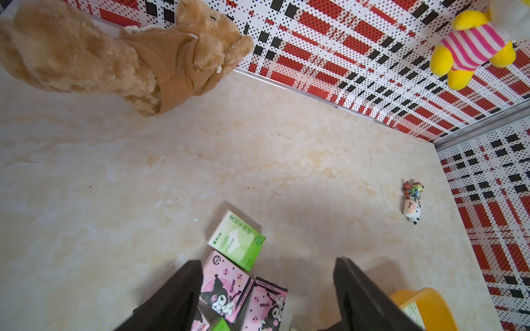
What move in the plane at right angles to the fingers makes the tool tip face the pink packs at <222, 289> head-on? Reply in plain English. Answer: The end effector points straight at the pink packs at <222, 289> after shifting 5.9 cm left and 16.3 cm down.
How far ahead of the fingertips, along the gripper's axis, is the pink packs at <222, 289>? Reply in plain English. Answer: The pink packs at <222, 289> lie ahead of the gripper tips, along the gripper axis, by 8.7 cm.
